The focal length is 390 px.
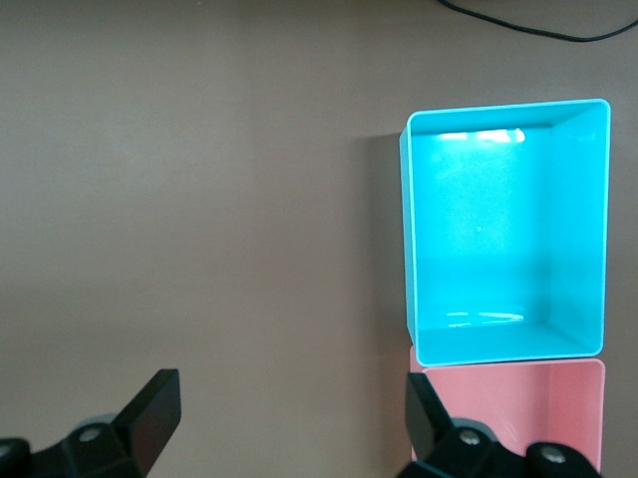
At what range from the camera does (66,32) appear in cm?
54.7

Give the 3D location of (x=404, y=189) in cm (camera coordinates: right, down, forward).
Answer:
(11.6, -7.1, 54.2)

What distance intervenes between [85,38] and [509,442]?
0.89 m

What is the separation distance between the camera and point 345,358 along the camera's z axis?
602 mm

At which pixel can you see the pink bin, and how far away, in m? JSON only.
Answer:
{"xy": [518, 408], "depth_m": 0.607}

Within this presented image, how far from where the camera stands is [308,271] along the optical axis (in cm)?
58.6

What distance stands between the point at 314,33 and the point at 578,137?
38.6 cm

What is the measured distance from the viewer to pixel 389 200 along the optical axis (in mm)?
571

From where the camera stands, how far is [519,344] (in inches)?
20.68

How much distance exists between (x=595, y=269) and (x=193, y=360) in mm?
585

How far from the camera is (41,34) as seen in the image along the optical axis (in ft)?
1.80

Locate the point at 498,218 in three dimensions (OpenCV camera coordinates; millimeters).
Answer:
(265, -33, 574)

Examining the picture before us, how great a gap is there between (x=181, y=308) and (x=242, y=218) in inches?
6.70

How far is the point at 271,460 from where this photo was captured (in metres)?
0.62

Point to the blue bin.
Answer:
[414, 250]

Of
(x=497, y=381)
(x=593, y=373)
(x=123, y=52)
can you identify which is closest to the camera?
(x=593, y=373)

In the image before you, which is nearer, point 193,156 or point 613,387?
point 193,156

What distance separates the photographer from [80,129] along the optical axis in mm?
564
